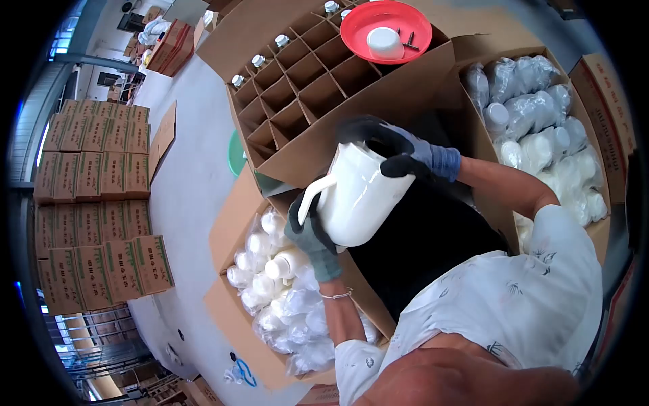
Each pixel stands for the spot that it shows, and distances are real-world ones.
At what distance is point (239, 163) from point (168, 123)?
185.1 centimetres

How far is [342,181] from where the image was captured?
0.289 m

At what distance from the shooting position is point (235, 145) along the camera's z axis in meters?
1.088

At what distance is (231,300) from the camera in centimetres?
88.9

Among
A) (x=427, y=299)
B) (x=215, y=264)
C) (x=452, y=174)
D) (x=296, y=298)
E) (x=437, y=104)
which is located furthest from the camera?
(x=215, y=264)

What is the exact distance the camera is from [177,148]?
1.737 meters

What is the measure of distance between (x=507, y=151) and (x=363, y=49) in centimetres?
47.0

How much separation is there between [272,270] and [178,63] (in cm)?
311.7

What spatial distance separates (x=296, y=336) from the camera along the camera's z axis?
713mm

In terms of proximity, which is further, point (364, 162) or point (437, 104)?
point (437, 104)

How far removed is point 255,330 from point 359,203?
0.862 m

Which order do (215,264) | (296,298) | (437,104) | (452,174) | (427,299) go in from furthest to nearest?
(215,264)
(296,298)
(437,104)
(427,299)
(452,174)

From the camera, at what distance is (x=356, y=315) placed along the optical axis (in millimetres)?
366

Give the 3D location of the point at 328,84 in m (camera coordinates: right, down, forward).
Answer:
(0.011, -0.354, 0.554)

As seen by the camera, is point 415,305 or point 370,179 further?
point 415,305

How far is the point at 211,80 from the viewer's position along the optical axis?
4.675 feet

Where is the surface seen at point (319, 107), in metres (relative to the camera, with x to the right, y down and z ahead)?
(-0.015, -0.278, 0.570)

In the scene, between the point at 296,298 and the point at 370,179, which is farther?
the point at 296,298

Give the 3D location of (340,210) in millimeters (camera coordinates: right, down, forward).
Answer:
(23, 12, 303)

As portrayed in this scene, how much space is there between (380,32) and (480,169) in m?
0.369

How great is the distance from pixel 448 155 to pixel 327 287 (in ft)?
0.953

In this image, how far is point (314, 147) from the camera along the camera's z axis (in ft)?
1.899

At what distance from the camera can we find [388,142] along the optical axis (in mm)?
268
